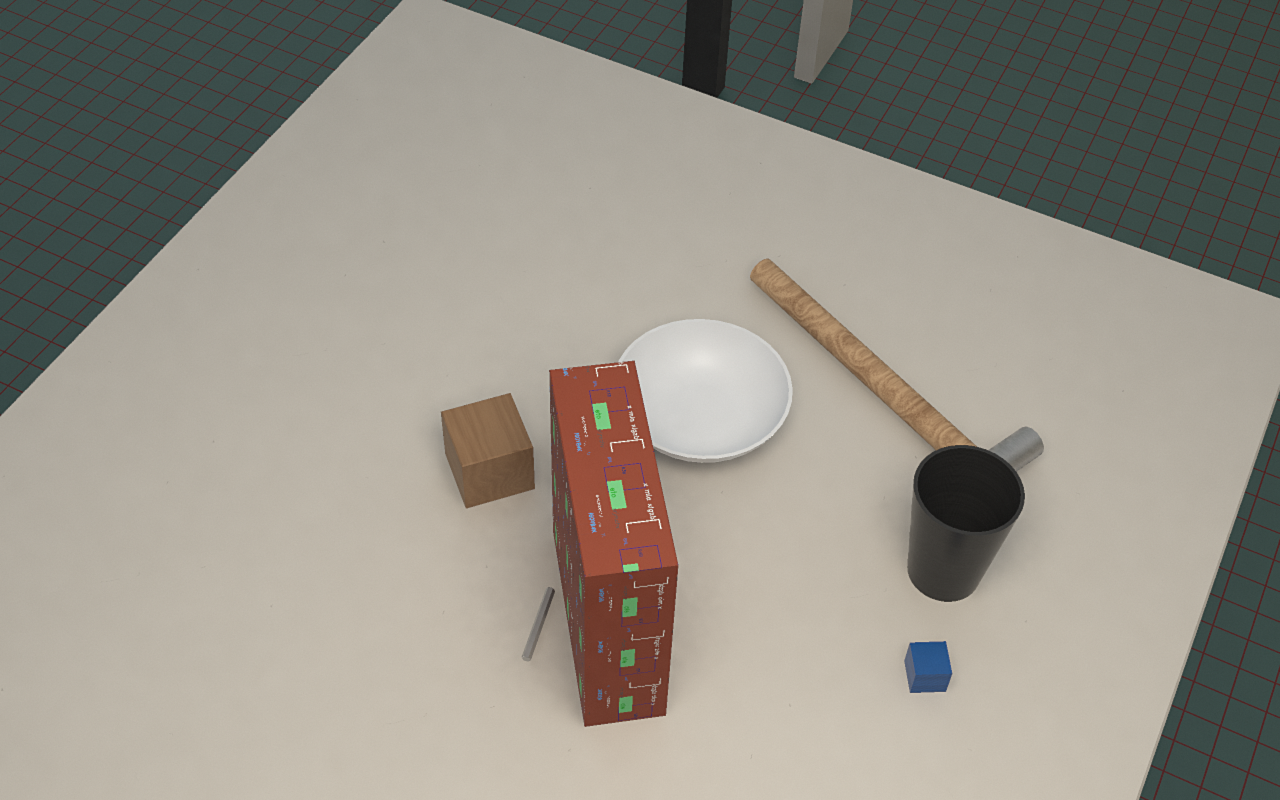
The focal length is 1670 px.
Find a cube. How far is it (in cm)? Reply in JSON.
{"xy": [488, 450], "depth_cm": 128.3}
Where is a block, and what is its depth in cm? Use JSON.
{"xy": [928, 667], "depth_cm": 120.9}
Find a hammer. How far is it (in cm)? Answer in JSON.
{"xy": [881, 373], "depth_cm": 138.4}
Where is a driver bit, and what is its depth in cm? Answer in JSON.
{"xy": [538, 624], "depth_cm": 124.6}
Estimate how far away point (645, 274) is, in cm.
148.1
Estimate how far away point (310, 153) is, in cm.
156.6
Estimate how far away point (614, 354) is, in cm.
142.2
